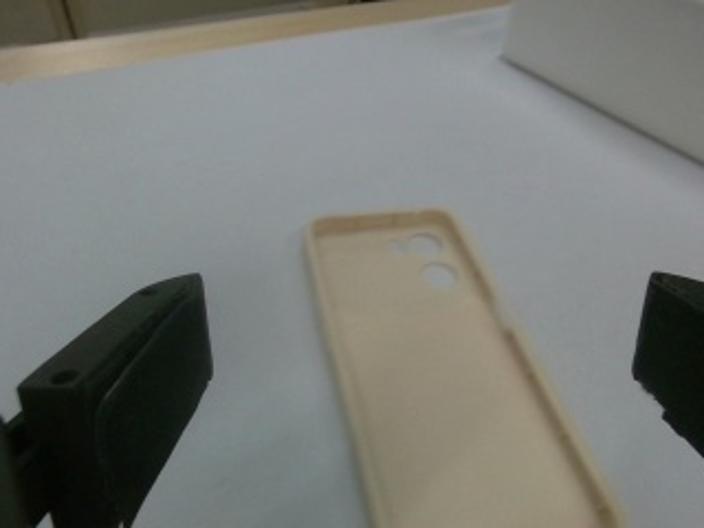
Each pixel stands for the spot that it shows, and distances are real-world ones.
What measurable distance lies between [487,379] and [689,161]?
0.275 metres

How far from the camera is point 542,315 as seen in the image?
8.74 inches

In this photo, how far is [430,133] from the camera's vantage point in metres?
0.326

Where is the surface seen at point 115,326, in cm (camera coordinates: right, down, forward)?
(-3.5, 0.9, 7.3)

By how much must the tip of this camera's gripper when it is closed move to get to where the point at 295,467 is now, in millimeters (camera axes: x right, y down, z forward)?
(-33, 62, 50)

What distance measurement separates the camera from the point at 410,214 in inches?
9.96

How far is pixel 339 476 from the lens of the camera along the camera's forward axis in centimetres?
16.2

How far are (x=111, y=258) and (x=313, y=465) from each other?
5.12 inches

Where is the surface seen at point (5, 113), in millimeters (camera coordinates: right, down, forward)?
(-198, -86, 280)

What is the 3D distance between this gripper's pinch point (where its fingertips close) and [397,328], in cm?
9.6

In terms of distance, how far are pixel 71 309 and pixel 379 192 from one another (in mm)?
162

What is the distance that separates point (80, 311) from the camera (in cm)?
19.7

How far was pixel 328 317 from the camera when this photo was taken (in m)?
0.205

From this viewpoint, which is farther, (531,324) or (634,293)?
(634,293)

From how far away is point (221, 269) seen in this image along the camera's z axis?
0.724 feet

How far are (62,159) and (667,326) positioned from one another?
0.283 meters

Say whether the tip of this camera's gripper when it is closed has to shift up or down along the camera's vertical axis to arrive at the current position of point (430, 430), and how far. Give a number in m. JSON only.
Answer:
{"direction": "down", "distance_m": 0.054}

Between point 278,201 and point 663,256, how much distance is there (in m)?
0.219

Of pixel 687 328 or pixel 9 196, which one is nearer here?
pixel 687 328

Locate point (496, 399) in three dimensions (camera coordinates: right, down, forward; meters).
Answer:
(0.058, 0.054, 0.188)

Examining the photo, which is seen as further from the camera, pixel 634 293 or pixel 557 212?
pixel 557 212

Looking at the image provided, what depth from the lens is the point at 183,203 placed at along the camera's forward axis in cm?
24.8

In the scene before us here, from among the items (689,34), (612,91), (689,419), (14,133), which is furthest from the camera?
(612,91)

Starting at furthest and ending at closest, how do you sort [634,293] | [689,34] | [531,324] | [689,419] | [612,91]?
[612,91], [689,34], [634,293], [531,324], [689,419]

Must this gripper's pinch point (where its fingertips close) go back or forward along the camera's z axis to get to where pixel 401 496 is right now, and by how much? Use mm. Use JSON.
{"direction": "forward", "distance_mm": 46}

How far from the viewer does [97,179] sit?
0.828ft

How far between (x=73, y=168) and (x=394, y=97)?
0.216 metres
